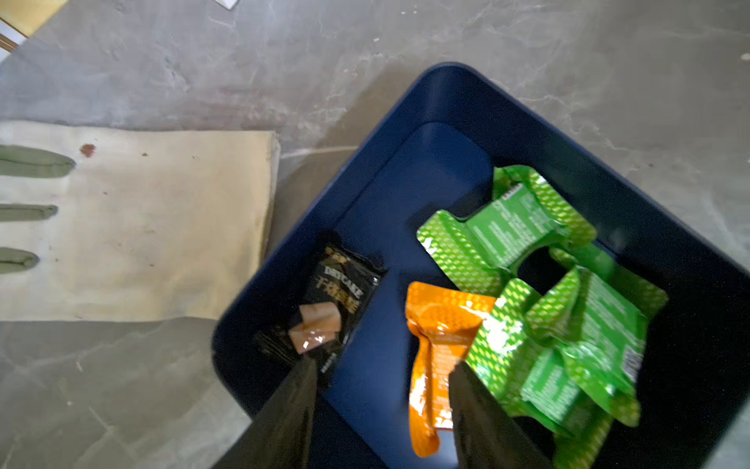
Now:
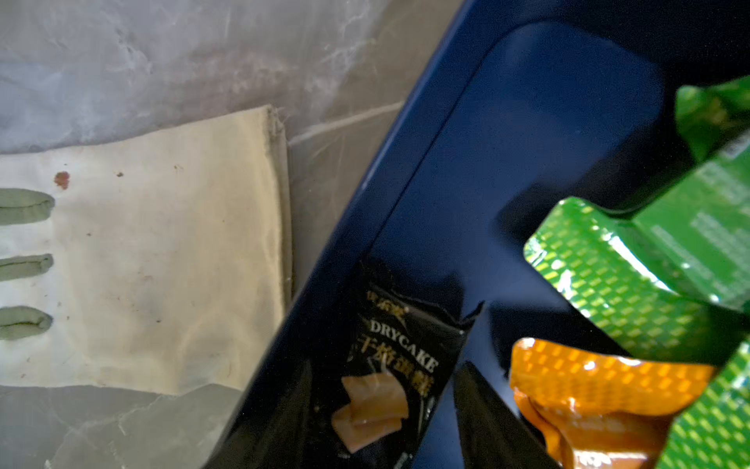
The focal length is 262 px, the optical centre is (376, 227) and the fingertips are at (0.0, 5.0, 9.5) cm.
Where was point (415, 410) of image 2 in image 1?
[345, 325]
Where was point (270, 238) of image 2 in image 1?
[258, 213]
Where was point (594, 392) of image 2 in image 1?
[447, 315]
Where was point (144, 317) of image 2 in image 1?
[139, 261]
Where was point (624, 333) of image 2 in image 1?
[463, 285]
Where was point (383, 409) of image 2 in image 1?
[324, 325]
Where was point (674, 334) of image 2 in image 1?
[485, 286]
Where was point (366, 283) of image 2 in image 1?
[326, 243]
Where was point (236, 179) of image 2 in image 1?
[239, 173]
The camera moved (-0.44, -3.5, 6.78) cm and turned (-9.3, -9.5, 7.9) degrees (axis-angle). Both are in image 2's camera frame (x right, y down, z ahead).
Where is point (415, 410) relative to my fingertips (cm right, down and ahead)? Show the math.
In image 1: (345, 325)
Lens distortion: small
Without the rotation = (345, 325) rotated by (9.3, 9.5, -7.9) degrees = (399, 279)
Shift in y = 279 - 410 = -131 px
Pixels from centre = 279 - 227 = 52 px
Depth = (focal length · move down - pixels from centre · move ahead) / shift = (262 · (-3.5) - 52 · 6.78) / (-131) = (-917 - 352.56) / (-131) = -1269.56 / (-131) = 9.7 cm
Right of the camera ≈ 1.5 cm
Down from the camera ≈ 6.4 cm
Offset = (right, down, depth) - fingertips = (1.5, 6.4, 9.7) - (0.0, 5.0, 9.5) = (1.5, 1.4, 0.2) cm
Is that point where the fingertips would close? maybe
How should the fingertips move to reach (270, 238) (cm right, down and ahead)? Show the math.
In image 1: (258, 213)
Lens distortion: small
Without the rotation = (258, 213) rotated by (9.3, 9.5, -7.9) degrees = (302, 185)
Shift in y = 185 - 238 = -53 px
Pixels from centre = 185 - 227 = -42 px
Depth = (focal length · move down - pixels from centre · move ahead) / shift = (262 · (-3.5) - (-42) · 6.78) / (-53) = (-917 - (-284.76)) / (-53) = -632.24 / (-53) = 11.9 cm
Right of the camera = (x - centre x) · depth / focal length = (270 - 376) · 11.9 / 262 = -4.8 cm
Down from the camera = (y - centre y) · depth / focal length = (238 - 227) · 11.9 / 262 = 0.5 cm
Offset = (right, down, depth) - fingertips = (-4.8, 0.5, 11.9) - (0.0, 5.0, 9.5) = (-4.8, -4.5, 2.4) cm
Is that point where the fingertips would close? no
